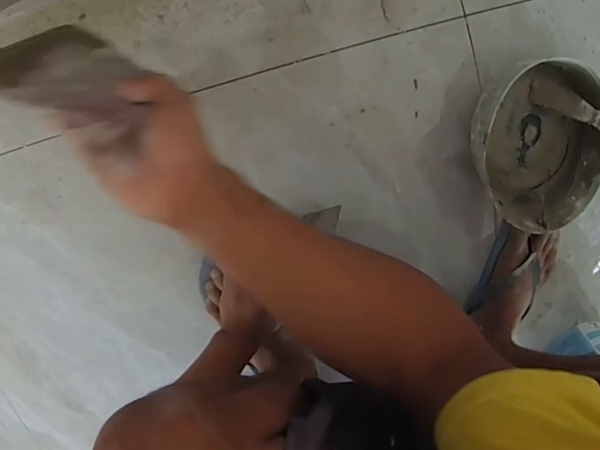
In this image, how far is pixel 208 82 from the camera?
486mm

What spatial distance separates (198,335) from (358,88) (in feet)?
1.214

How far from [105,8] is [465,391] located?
0.489m

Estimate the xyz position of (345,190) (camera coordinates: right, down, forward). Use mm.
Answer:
(53, -37, 543)

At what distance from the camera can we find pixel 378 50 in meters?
0.481

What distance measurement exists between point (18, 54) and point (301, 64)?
0.289 metres

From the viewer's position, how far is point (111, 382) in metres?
0.656

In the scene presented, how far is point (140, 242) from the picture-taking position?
22.02 inches

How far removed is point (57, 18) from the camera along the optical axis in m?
0.442

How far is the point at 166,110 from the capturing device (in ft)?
1.046

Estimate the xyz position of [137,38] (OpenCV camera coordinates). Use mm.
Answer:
(-169, -201, 462)

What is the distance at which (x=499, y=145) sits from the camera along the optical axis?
52.4cm

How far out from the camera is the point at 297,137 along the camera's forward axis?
1.697 ft

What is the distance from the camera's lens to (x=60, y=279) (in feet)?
1.912

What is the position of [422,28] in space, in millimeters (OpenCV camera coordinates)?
(144, -199, 472)
